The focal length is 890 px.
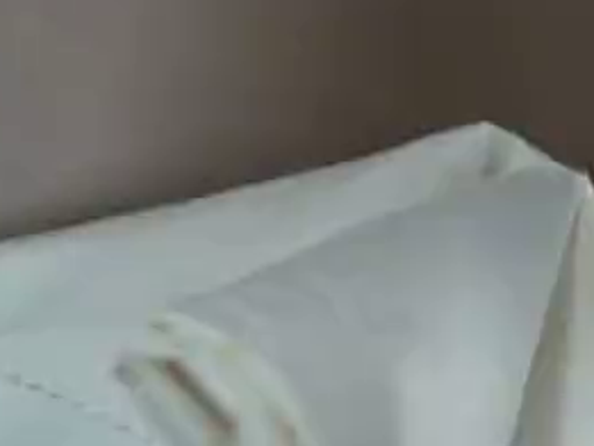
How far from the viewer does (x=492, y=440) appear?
161mm

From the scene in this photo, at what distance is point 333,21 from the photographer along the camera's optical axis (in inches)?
11.20

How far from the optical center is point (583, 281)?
0.24 m

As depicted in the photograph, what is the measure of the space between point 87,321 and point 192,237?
40 mm

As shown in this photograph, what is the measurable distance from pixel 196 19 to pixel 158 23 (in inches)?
0.47

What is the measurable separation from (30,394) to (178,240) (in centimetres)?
6.0

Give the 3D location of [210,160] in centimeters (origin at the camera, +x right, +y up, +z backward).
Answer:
(-2.6, 1.9, -29.5)

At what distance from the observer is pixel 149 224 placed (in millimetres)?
288

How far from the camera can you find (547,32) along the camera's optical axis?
27.6 cm

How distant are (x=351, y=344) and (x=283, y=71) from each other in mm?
150

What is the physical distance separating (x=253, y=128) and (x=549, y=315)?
4.48 inches

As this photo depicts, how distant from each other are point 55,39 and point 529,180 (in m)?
0.15

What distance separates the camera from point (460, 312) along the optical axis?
17.0 cm

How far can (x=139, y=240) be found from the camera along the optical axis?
27.9 centimetres

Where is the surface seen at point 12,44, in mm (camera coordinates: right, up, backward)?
(-84, 52, -298)

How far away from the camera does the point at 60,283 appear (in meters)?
0.26

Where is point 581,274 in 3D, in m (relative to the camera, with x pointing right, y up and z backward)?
(0.081, -0.014, -0.245)

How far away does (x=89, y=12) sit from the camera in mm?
294
